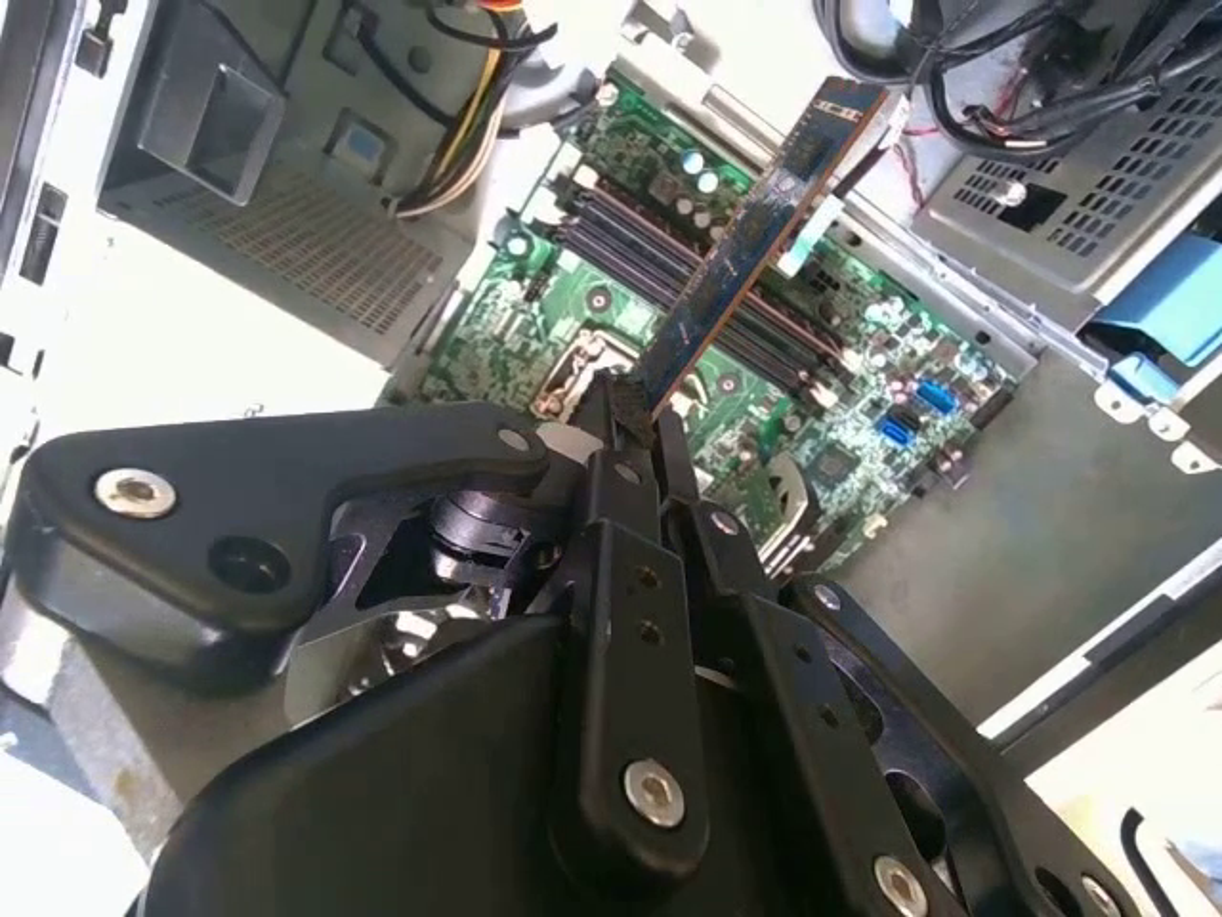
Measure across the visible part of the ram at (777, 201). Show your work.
True size ≈ 7.0 cm
Edges: (647, 392), (858, 85)
Size in the image = √((858 - 647)² + (392 - 85)²) = 373 px
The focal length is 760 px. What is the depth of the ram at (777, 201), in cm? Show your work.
Distance from the camera = focal length × true size / size in the image = 760 × 7.0 / 373 = 14.3 cm
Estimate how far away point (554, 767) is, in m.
0.07
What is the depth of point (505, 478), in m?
0.10
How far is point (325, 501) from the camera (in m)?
0.08
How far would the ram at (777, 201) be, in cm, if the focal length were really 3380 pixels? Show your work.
Distance from the camera = focal length × true size / size in the image = 3380 × 7.0 / 373 = 63.4 cm
